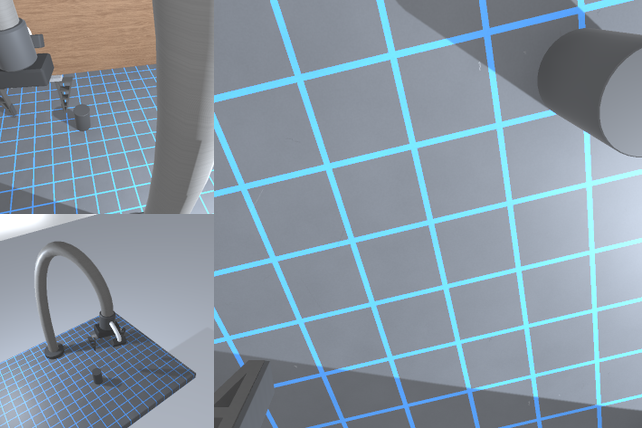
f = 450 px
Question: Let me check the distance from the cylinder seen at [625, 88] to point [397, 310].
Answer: 5.9 in.

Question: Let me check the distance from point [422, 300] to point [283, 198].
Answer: 3.5 in.

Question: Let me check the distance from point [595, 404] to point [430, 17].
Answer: 9.7 in.

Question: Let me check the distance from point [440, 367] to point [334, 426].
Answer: 3.0 in.

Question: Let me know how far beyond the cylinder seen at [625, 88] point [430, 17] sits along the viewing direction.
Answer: 1.4 in.

